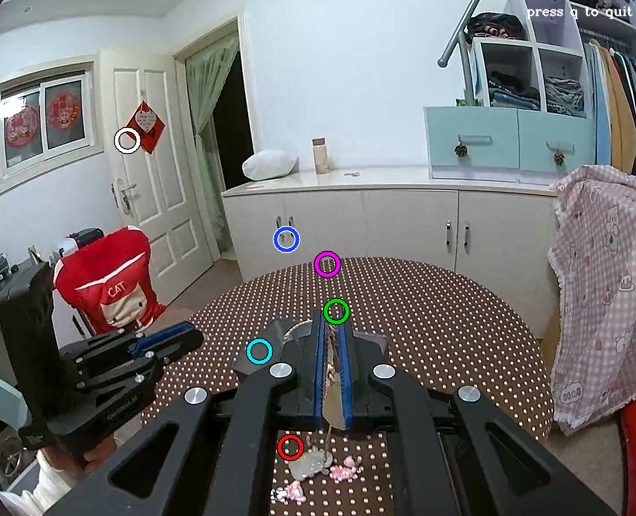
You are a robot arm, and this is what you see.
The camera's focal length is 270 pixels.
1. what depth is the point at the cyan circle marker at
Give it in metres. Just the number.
0.279
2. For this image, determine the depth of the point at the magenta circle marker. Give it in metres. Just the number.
0.584
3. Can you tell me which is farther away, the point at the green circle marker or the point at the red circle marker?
point at the green circle marker
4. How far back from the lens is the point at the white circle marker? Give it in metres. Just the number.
1.420
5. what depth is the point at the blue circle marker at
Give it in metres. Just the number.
1.296
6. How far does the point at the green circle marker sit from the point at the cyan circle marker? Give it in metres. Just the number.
0.180
